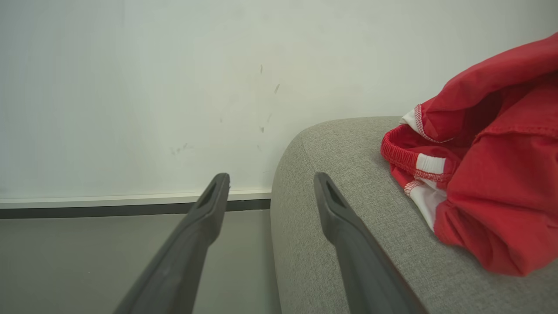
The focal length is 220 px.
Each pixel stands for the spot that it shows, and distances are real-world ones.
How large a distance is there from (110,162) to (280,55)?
43.8cm

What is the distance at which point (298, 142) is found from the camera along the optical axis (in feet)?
1.01

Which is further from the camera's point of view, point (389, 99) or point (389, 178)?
point (389, 99)

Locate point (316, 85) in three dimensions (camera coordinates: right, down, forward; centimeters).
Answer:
(7.3, -17.9, 42.6)

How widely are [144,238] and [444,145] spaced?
59.7 cm

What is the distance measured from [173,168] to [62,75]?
0.852 feet

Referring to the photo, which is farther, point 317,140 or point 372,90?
point 372,90

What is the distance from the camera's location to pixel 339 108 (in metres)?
0.46

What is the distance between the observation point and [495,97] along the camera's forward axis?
0.445 ft

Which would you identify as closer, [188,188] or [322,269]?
[322,269]

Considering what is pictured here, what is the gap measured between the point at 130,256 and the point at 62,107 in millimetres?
337

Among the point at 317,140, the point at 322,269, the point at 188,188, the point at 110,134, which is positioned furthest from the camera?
the point at 188,188

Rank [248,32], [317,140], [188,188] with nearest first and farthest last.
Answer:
[317,140], [248,32], [188,188]

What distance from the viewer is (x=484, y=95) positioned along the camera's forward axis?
0.13m

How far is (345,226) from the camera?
0.07 m

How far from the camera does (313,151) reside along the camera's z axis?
0.27 meters

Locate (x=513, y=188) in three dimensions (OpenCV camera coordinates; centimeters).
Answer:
(13.4, 0.9, 11.4)

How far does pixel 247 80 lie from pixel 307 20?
147mm

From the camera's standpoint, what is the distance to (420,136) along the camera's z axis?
0.20 metres

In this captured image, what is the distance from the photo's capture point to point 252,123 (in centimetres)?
45.4

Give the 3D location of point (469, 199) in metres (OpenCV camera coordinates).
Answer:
(0.121, 0.017, 0.130)

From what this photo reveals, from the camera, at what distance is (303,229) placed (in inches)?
8.55

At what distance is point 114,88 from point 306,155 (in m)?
0.39
